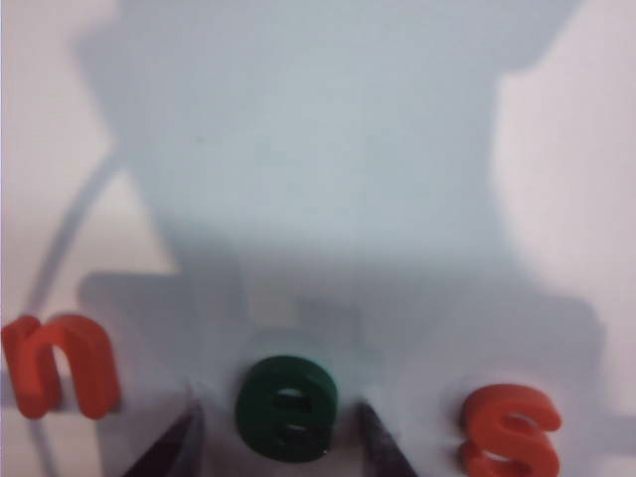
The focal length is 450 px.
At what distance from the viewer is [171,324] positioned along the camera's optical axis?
10.0 cm

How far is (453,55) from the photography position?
80 mm

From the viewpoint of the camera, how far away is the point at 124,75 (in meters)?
0.086

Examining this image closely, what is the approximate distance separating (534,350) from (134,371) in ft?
0.289

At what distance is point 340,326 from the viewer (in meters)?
0.097

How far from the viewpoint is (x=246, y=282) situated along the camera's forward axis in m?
0.096

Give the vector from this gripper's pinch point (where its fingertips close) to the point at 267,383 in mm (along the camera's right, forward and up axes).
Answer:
(-3, 3, 5)

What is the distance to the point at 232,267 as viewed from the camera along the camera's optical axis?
9.5cm

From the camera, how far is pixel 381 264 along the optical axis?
0.092 meters

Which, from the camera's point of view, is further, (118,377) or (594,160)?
(118,377)

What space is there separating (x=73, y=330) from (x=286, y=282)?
0.048 m

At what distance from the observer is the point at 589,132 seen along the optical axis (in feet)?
0.268

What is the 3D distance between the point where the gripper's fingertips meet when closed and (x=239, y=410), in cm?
1.1

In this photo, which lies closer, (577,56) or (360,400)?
(577,56)

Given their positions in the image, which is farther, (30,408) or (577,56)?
(30,408)

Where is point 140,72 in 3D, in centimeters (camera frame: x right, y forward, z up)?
(-3.5, 8.6, 3.1)

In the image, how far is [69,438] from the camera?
0.112 metres

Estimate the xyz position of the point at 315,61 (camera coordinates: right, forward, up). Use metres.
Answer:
(-0.001, 0.082, 0.032)

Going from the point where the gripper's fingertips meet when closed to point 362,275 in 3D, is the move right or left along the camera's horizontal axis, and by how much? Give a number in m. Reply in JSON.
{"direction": "right", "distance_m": 0.017}

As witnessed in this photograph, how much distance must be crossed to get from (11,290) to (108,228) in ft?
0.096

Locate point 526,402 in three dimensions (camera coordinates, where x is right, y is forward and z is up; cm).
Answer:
(4.2, 9.4, -3.4)

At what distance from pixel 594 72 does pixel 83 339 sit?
11.3 centimetres

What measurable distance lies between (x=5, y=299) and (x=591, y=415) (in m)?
0.132
